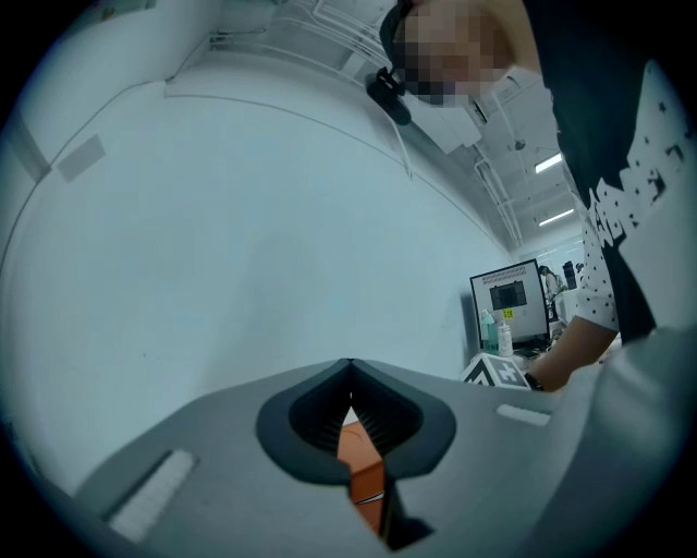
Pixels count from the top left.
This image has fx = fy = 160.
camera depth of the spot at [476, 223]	1.99 metres
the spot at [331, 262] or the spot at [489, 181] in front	The spot at [331, 262]
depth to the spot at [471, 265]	1.31 metres
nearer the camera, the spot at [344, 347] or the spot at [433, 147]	The spot at [344, 347]
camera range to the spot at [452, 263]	1.07 metres
